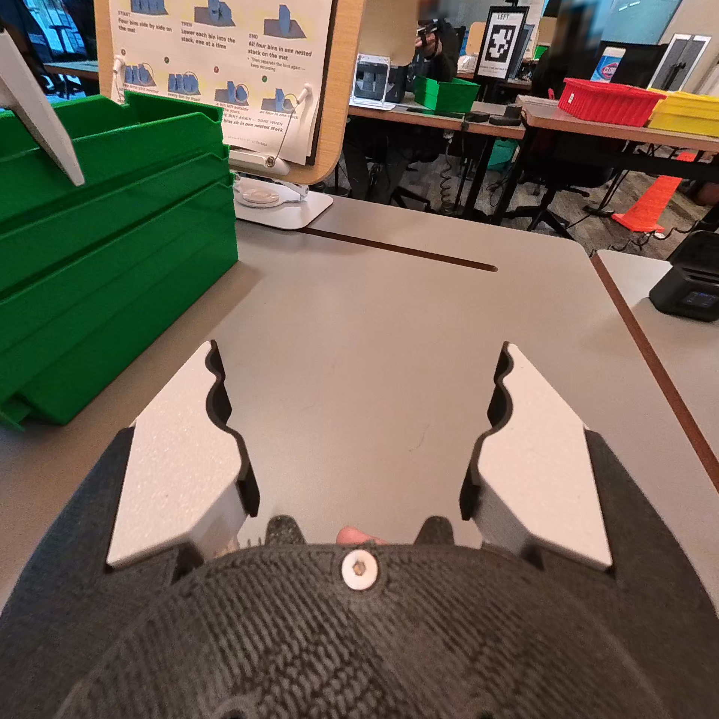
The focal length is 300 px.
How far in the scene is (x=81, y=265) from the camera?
8.00 inches

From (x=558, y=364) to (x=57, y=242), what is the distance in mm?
424

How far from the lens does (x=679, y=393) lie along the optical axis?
0.307 m

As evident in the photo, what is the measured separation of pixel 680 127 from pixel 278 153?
69.18 inches

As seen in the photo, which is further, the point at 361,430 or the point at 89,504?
the point at 361,430

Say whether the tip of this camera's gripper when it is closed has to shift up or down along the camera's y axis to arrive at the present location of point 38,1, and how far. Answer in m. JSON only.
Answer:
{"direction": "up", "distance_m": 3.735}

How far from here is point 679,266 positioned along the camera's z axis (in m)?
0.402

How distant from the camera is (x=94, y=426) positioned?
0.749 ft

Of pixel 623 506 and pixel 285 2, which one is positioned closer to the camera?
pixel 623 506

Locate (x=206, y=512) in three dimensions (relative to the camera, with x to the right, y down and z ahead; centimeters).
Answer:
(-3.1, 3.1, 6.2)

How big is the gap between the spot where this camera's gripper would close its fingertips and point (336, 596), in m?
0.118

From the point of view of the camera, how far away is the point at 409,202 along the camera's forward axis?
239.1 centimetres

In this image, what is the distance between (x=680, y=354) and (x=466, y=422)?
11.99 inches

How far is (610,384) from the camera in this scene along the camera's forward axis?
30.3cm

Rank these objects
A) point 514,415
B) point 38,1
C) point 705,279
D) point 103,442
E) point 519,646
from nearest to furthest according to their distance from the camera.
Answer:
point 519,646 < point 514,415 < point 103,442 < point 705,279 < point 38,1

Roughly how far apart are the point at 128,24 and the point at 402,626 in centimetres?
62.9

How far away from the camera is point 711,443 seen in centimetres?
26.8

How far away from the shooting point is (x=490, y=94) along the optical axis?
200.2cm

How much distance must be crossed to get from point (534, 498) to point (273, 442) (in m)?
0.200

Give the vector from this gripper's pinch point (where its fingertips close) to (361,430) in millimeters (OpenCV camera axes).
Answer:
(2, 72, 93)

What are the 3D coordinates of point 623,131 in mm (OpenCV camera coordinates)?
(1019, -882, 1165)

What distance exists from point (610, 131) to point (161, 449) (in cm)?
175.7

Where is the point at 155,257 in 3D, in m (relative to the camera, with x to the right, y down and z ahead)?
(-0.177, -0.089, 0.262)

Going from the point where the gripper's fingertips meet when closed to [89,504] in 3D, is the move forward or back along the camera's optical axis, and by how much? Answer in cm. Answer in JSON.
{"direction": "back", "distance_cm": 9.0}

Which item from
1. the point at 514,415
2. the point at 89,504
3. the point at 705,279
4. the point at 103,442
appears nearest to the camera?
the point at 89,504

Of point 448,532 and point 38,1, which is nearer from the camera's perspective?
point 448,532

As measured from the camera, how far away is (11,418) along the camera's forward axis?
0.187 meters
